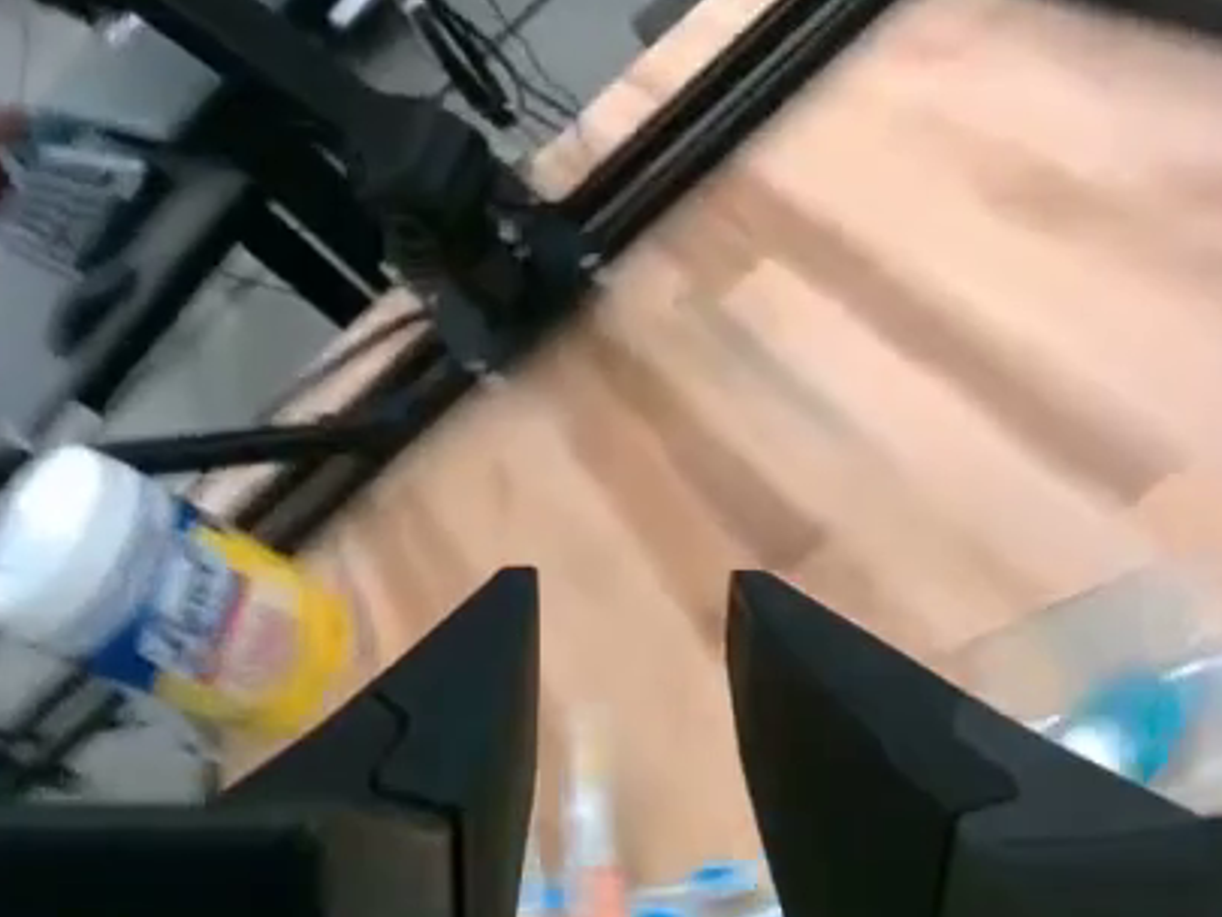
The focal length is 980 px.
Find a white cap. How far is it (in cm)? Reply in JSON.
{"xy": [61, 529], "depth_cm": 50.4}
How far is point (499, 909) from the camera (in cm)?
8.0
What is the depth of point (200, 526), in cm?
55.9
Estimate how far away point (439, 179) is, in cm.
61.2
